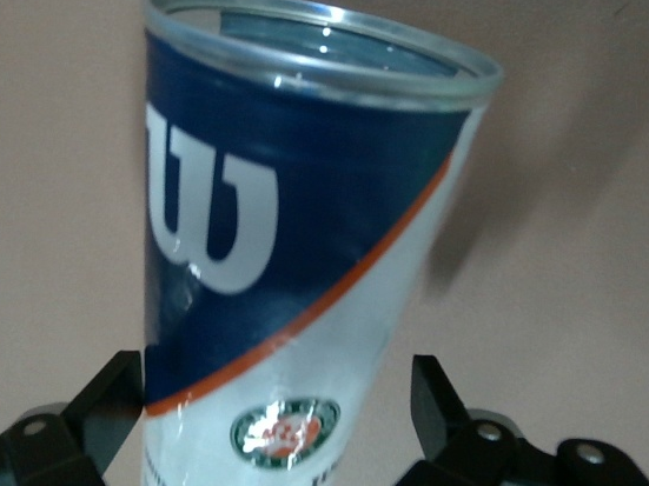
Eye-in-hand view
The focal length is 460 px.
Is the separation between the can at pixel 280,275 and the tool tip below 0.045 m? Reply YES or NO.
NO
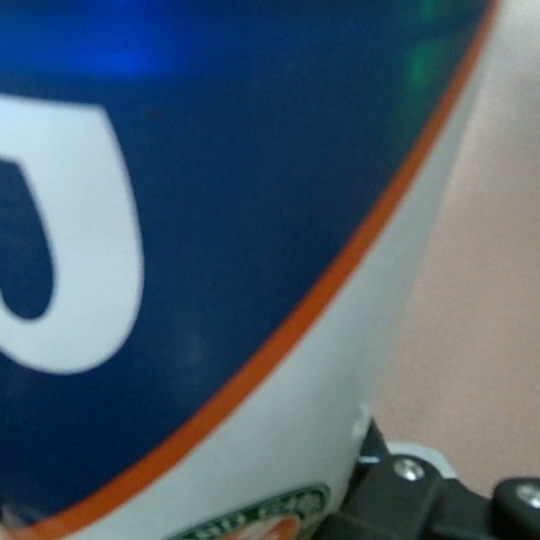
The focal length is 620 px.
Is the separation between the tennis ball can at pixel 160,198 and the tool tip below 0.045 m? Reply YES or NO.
NO
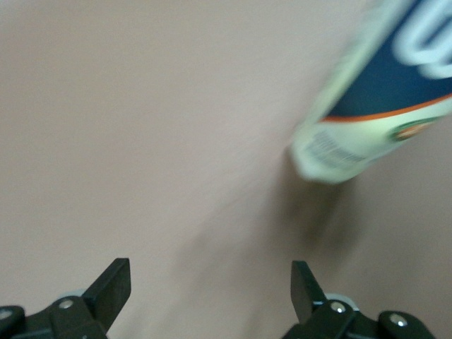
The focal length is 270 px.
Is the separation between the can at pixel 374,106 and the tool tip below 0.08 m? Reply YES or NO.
NO
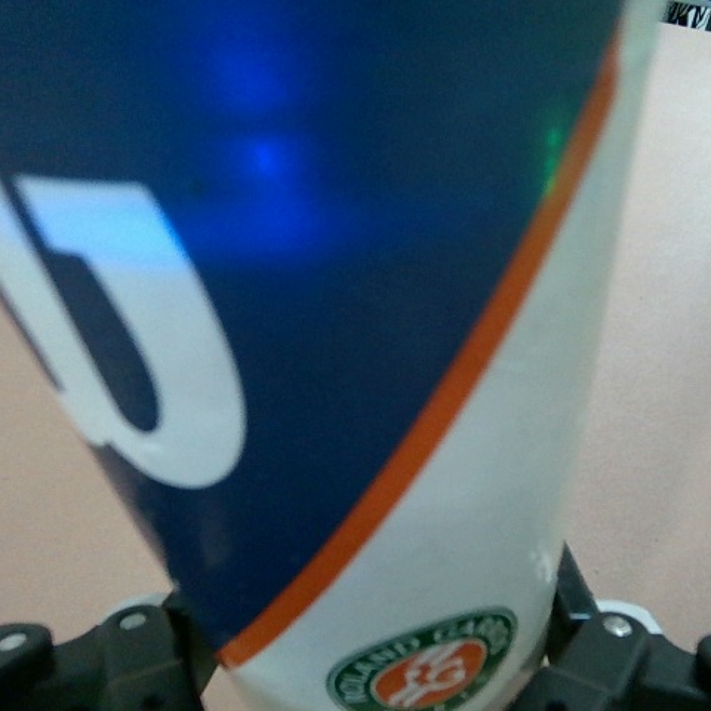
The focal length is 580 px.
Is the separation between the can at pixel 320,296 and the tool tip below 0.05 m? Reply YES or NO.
NO
